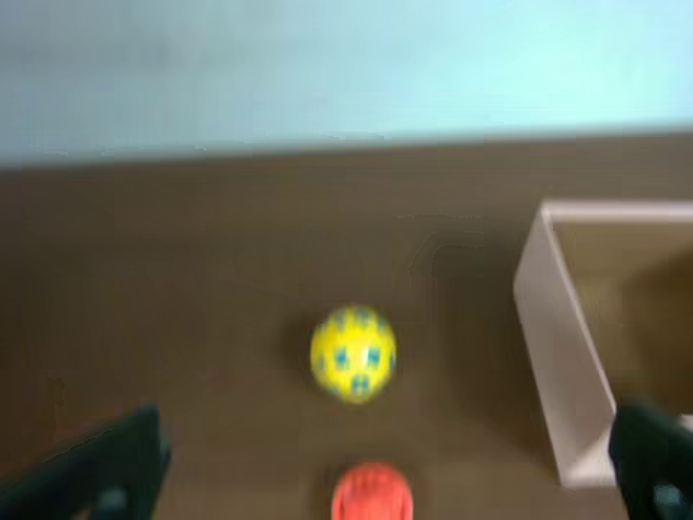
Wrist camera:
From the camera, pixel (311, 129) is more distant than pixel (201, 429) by 26cm.
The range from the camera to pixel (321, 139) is 62cm.
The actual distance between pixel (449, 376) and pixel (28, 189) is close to 52cm.
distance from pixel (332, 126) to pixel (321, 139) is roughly 2cm
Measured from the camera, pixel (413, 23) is 53cm away.
